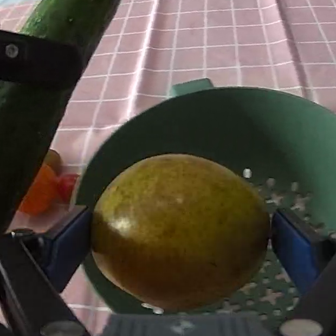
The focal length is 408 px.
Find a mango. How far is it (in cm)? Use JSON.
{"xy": [181, 235], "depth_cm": 10.7}
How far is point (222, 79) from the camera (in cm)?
44.7
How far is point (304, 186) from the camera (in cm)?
30.8
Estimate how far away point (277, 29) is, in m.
0.506
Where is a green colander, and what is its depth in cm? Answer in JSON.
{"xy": [298, 126], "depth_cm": 29.5}
